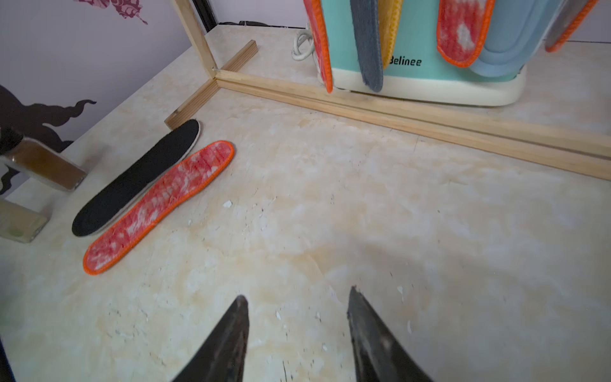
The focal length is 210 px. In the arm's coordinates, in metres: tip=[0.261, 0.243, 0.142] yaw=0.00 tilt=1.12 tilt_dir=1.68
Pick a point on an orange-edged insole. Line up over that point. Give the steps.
Orange-edged insole: at (196, 171)
Spot straight below the gripper: (327, 332)
Offset right in the image ≈ -0.186 m
Offset up in the image ≈ 0.193 m
Image right, in the arm's axes = (cos(yaw), sin(yaw)) = (cos(0.00), sin(0.00)) = (1.000, 0.000)
Image up, in the arm's axes = (-sin(yaw), cos(yaw)) = (0.000, 1.000)
Move = offset right * image right + offset up * image up = -0.186 * (1.000, 0.000) + 0.193 * (0.000, 1.000) = (-0.186, 0.193) m
Goal = tip + move = (0.261, 0.243) + (-0.186, 0.193) = (0.075, 0.436) m
Length of the move = sqrt((-0.186)^2 + 0.193^2) = 0.268 m
Lined up before moving (within 0.02 m)? 0.268 >= 0.02, so no
